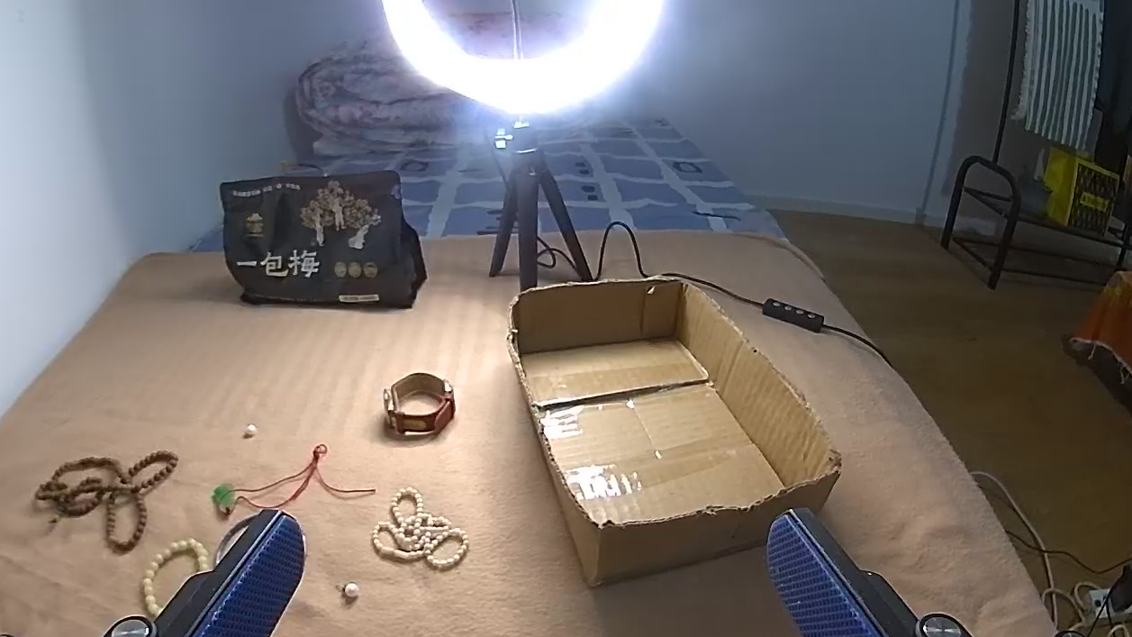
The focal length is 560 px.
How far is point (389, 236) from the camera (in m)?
0.555
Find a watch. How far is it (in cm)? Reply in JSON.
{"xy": [413, 385], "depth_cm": 46.3}
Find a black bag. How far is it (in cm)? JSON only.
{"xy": [299, 239], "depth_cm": 57.4}
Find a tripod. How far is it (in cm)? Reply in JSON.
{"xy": [529, 177], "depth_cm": 52.9}
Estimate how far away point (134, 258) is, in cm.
69.0
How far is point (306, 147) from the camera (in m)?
1.235
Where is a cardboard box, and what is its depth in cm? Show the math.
Pixel: (679, 442)
Edges: (544, 450), (778, 373)
Apparent size = sqrt((778 - 544)^2 + (450 - 373)^2) = 246 px
Physical size ≈ 18.4 cm
Depth = focal length * physical size / apparent size = 560 * 18.4 / 246 = 41.9 cm
